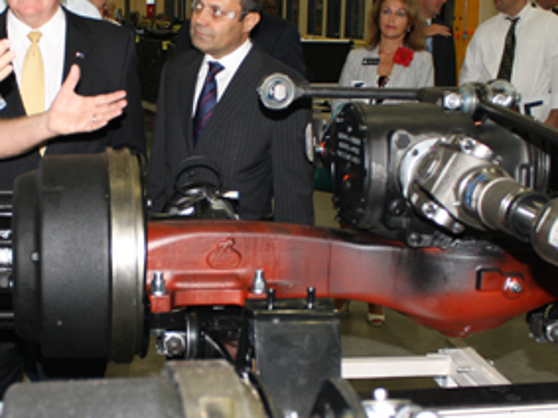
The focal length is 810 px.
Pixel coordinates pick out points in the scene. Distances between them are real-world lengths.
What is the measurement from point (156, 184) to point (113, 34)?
47cm

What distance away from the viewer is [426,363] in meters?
2.31

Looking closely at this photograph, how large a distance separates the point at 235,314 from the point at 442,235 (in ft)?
1.34

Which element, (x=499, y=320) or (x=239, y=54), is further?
(x=239, y=54)

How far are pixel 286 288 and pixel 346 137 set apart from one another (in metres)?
0.29

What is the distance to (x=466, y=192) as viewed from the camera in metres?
1.16

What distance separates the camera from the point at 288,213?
2224 millimetres

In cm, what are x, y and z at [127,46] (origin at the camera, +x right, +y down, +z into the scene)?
(-45, -48, 238)

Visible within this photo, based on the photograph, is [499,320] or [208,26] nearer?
[499,320]

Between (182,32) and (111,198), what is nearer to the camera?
(111,198)

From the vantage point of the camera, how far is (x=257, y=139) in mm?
2279

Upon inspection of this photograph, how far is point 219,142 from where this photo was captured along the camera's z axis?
229 cm

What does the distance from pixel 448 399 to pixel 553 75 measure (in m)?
3.83

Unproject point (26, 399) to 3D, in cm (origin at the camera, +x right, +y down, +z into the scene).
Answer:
(-18, 13, 55)

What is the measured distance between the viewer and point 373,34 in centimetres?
434

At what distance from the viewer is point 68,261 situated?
1121mm

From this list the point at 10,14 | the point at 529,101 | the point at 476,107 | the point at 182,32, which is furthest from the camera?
the point at 529,101

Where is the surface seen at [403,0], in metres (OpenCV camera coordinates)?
(0.60, -1.03, 4.17)

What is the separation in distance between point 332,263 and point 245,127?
2.89 ft

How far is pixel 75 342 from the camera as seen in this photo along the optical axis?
1.17 m

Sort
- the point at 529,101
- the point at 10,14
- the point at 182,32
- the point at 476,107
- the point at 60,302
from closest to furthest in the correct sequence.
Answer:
the point at 60,302 < the point at 476,107 < the point at 10,14 < the point at 182,32 < the point at 529,101

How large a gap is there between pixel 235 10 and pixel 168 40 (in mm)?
7458

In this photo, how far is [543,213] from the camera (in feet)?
3.02
